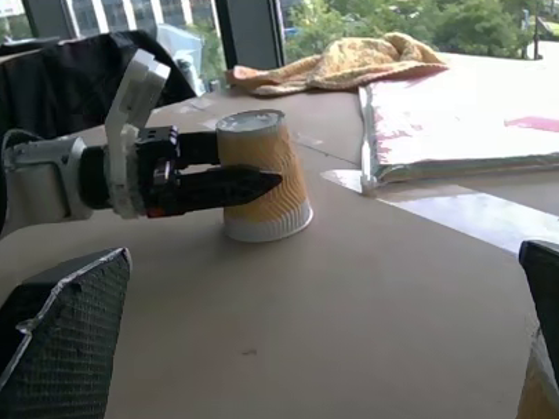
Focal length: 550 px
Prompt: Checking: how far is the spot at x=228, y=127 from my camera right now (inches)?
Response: Approx. 15.0 inches.

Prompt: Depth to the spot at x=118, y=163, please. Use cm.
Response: Approx. 35.9 centimeters.

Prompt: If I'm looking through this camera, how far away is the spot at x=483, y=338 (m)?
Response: Approx. 0.265 meters.

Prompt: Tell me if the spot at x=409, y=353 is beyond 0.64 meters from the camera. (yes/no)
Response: No.

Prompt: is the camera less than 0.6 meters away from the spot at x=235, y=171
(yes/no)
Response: Yes.

